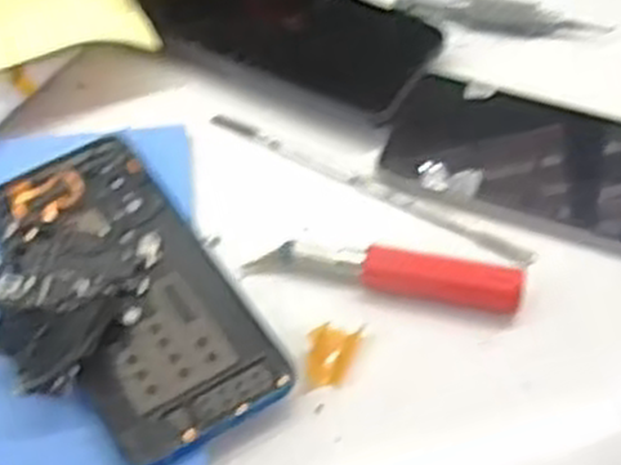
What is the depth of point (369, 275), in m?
0.410
